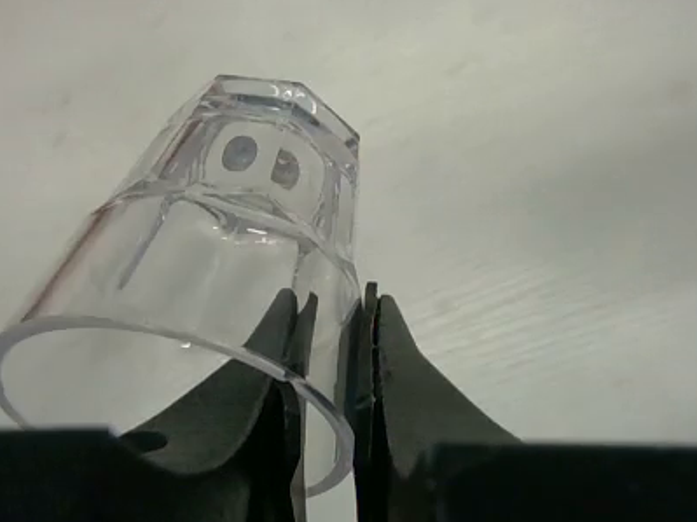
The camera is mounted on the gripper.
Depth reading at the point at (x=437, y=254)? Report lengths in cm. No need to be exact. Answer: The point at (x=437, y=254) sits about 30 centimeters away.
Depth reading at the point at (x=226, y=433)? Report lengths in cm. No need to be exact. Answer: 8 centimeters from the camera.
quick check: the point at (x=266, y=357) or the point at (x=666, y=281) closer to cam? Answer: Pretty sure it's the point at (x=266, y=357).
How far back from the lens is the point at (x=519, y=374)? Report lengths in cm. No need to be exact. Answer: It's 31 centimeters away.
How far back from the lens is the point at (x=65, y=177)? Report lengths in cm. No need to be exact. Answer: It's roughly 29 centimeters from the lens.
